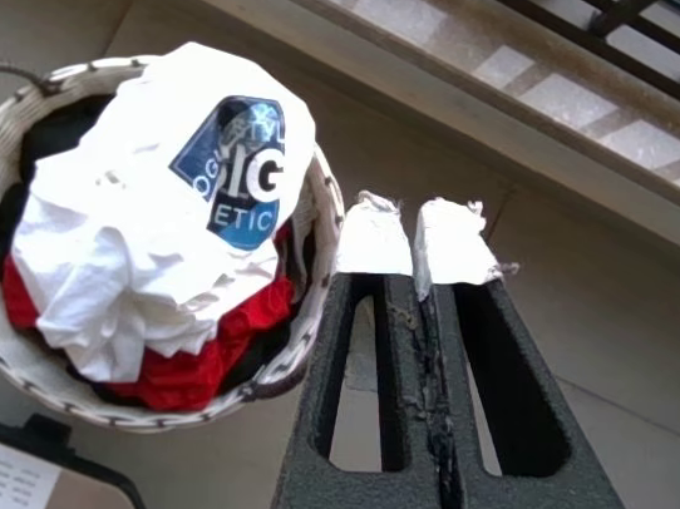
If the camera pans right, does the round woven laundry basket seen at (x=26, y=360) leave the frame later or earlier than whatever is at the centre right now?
Earlier
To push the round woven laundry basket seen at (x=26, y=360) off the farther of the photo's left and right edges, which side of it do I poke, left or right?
Left
